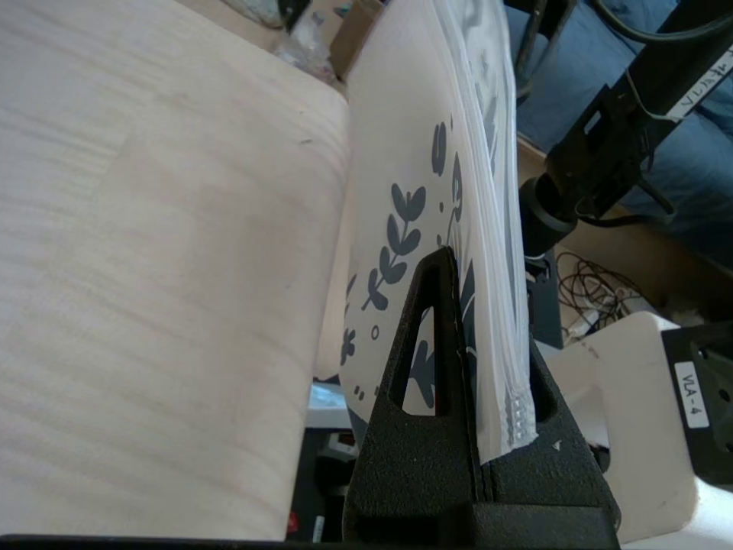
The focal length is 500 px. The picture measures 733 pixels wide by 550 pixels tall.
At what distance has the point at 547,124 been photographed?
1.345 metres

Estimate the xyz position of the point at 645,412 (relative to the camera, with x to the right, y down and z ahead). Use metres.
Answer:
(0.168, 0.083, 0.282)

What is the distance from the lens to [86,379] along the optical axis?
8.11 inches

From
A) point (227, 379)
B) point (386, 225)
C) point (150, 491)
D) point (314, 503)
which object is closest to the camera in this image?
point (386, 225)

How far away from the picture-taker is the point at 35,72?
0.267 m

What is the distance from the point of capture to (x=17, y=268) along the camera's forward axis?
0.217m

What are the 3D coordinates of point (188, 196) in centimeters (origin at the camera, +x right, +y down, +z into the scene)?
(-9.3, -4.1, 27.2)

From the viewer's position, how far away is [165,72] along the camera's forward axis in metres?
0.306

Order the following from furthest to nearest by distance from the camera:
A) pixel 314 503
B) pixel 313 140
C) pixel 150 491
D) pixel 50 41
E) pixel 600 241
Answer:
1. pixel 600 241
2. pixel 314 503
3. pixel 313 140
4. pixel 50 41
5. pixel 150 491

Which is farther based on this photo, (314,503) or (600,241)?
(600,241)

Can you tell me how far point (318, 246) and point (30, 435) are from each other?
162mm

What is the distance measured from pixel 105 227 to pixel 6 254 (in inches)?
1.56

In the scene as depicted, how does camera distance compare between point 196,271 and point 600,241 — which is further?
point 600,241

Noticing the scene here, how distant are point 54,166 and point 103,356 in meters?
0.099

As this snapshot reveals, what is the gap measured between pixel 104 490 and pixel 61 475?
0.015m

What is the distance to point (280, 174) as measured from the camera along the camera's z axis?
0.310m

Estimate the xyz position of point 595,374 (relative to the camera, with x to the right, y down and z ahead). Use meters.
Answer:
(0.160, 0.070, 0.331)

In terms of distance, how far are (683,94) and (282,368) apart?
398 millimetres

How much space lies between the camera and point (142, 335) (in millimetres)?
224

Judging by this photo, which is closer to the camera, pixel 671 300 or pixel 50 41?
pixel 50 41

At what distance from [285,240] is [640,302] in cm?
192.3

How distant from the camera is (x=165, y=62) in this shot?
31.1cm

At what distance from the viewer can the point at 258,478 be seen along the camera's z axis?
0.217 metres
